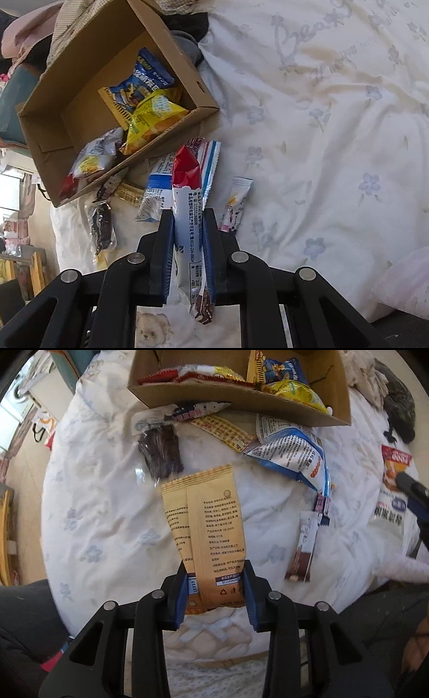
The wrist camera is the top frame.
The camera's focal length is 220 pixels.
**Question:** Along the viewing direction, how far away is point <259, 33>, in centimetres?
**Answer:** About 25.6 cm

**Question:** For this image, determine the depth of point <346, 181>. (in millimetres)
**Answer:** About 181 mm

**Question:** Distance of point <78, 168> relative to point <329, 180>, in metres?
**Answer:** About 0.312 m

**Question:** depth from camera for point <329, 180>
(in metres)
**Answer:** About 0.190 m

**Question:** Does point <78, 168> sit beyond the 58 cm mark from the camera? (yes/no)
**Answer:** No

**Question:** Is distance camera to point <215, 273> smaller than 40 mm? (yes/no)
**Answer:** No

